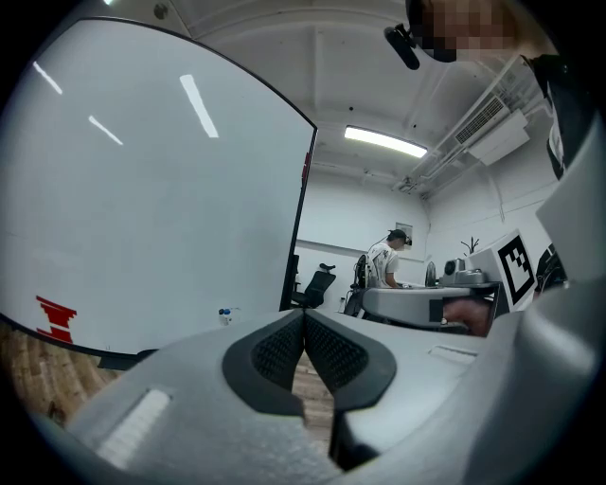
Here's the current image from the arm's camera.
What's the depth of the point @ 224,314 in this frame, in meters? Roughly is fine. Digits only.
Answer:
0.3
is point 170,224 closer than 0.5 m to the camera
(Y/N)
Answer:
Y.
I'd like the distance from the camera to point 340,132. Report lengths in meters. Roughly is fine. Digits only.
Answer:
2.2
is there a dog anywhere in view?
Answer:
No, there's no dog in view.
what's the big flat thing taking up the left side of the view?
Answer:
It's a whiteboard.
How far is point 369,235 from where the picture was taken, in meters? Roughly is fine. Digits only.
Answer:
3.0
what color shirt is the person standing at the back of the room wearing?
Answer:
The shirt is white.
